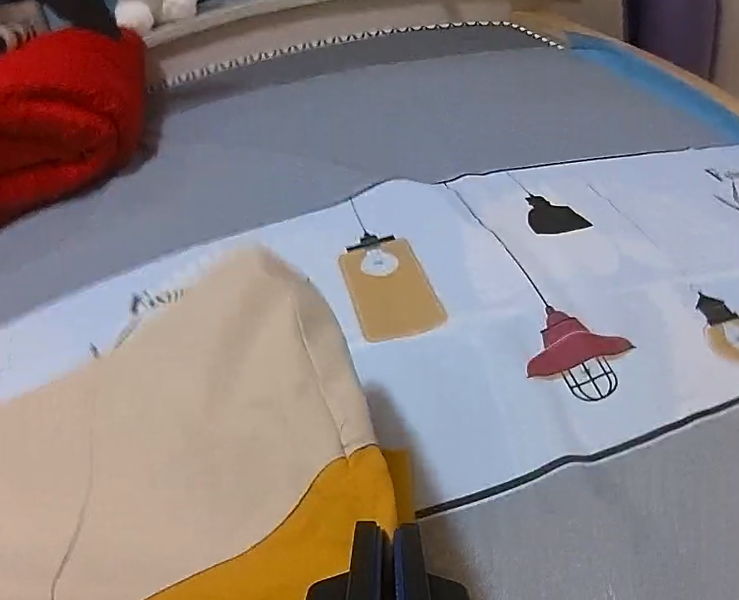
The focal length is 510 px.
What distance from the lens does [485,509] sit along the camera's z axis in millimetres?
232

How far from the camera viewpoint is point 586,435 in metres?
0.26

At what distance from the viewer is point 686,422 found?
250mm

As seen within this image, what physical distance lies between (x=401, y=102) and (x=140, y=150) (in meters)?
0.41

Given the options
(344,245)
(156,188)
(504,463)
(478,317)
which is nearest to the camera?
(504,463)

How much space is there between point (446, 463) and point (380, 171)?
1.129ft

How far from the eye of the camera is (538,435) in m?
0.26

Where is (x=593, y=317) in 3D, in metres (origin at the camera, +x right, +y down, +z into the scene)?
(0.151, 0.007, 0.324)

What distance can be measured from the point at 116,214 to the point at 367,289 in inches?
14.71

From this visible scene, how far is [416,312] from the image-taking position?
0.35 metres

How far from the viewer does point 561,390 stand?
0.28 m

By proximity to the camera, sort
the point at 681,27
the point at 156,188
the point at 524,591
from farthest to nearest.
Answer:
the point at 681,27 → the point at 156,188 → the point at 524,591

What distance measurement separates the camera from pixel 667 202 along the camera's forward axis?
42.7cm

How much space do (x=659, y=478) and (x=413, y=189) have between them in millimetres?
341

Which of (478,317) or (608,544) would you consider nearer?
(608,544)

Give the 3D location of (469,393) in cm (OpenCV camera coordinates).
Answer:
(5.8, 5.3, 29.1)

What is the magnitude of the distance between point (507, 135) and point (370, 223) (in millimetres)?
234

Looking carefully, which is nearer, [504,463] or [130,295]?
[504,463]

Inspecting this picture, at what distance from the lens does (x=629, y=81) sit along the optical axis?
2.350 feet

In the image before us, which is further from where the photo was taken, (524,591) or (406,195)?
(406,195)

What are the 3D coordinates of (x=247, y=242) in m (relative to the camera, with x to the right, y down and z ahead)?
(-0.109, -0.054, 0.455)

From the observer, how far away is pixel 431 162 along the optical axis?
52.5 centimetres

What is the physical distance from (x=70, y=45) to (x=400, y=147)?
1.816 ft
